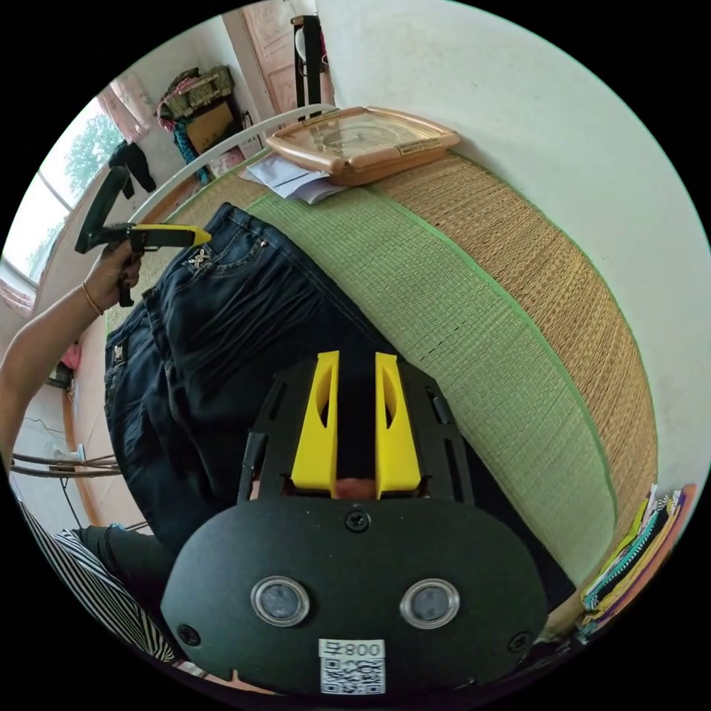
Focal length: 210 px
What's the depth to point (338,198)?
380 mm

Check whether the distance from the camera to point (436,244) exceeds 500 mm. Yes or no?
No

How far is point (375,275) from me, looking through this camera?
330 mm

